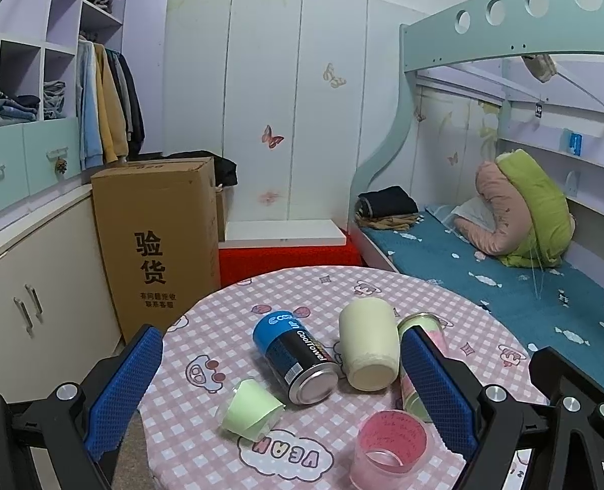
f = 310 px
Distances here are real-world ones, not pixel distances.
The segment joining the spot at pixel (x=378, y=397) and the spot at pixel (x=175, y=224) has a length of 0.92 m.
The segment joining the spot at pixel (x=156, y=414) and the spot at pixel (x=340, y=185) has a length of 1.70 m.
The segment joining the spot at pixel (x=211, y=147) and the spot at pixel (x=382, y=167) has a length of 1.01 m.
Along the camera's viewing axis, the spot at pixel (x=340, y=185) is 1.84 m out.
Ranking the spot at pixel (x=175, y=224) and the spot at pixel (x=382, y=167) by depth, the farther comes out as the spot at pixel (x=382, y=167).
